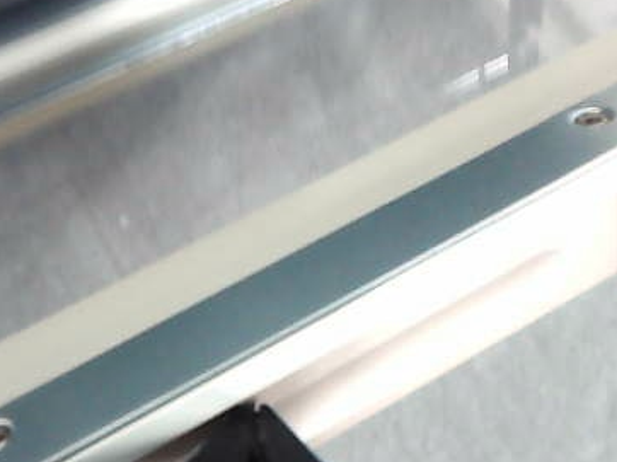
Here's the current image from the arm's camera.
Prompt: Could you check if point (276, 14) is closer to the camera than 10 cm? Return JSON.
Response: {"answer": false}

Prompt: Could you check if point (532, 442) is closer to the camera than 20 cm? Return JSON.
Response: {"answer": false}

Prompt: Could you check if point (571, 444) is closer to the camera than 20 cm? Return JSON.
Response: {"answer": false}

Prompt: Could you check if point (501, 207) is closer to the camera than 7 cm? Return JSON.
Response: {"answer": false}

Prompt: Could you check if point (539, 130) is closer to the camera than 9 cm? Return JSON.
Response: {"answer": false}

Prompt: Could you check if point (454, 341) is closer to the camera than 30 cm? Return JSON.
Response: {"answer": true}

